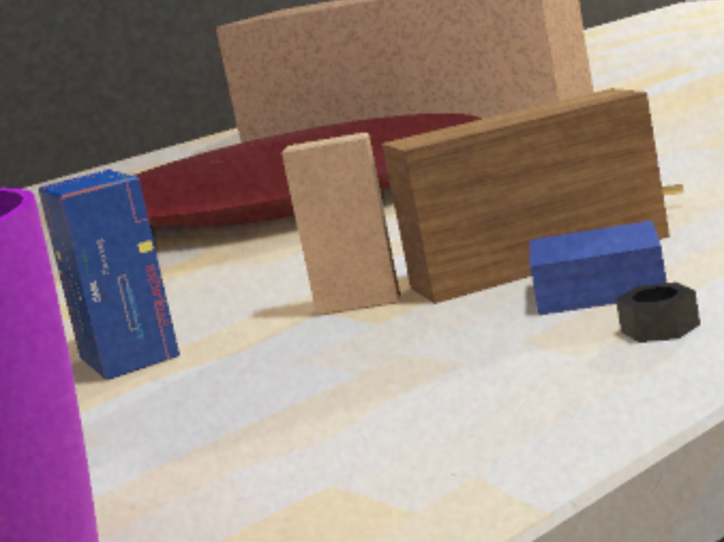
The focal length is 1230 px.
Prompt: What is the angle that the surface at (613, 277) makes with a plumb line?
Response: around 0 deg

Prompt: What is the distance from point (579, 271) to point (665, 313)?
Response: around 4.4 centimeters

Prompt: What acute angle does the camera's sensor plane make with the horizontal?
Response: around 76 deg

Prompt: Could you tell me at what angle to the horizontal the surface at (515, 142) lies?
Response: around 90 deg

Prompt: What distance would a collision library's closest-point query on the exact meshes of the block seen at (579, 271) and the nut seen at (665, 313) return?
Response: around 1.8 centimeters

